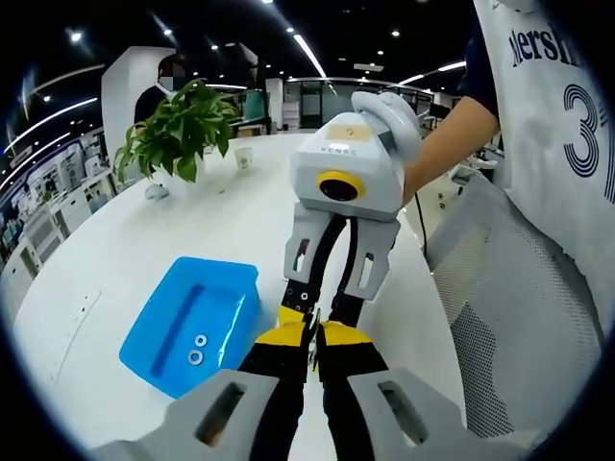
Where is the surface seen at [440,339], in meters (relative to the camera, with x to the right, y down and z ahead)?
(0.154, 0.129, 0.181)

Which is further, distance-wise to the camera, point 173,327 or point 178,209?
point 178,209

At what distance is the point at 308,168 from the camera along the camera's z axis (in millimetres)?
109

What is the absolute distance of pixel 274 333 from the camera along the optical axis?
0.302 feet

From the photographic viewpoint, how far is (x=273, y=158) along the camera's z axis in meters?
0.833

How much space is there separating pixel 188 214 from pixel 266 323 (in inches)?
14.54

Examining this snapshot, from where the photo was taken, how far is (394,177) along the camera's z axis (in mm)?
105

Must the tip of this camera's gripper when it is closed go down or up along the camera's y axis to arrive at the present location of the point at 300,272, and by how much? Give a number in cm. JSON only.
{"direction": "up", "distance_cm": 2.7}

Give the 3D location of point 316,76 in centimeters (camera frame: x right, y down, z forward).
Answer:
(15.7, -464.3, 477.0)

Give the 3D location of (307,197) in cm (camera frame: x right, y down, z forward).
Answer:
(-0.2, -2.4, 14.0)

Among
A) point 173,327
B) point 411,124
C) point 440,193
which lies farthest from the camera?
point 440,193

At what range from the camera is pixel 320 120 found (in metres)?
5.596

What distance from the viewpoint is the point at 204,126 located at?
1.356 ft

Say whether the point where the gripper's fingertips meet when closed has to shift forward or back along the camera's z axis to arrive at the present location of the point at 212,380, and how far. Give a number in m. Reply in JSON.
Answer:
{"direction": "back", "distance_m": 0.068}

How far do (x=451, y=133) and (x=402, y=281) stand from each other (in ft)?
0.692

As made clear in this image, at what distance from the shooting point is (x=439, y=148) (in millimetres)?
182

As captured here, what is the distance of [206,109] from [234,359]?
1.797 ft

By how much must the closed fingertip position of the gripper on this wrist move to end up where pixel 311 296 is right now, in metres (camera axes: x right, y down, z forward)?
(-0.003, -0.010, 0.031)

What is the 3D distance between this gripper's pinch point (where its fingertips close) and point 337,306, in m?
0.027

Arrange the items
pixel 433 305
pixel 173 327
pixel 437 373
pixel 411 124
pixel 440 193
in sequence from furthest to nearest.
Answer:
pixel 440 193 > pixel 433 305 > pixel 173 327 > pixel 437 373 > pixel 411 124

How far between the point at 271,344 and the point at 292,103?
6.618 metres

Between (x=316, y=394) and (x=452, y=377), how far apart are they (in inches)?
5.88

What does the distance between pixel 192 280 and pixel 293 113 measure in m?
6.452

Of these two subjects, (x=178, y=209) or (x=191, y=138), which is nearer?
(x=191, y=138)

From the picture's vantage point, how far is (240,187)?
56.6 centimetres

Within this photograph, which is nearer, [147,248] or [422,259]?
[422,259]

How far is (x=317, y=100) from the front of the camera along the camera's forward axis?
5245 mm
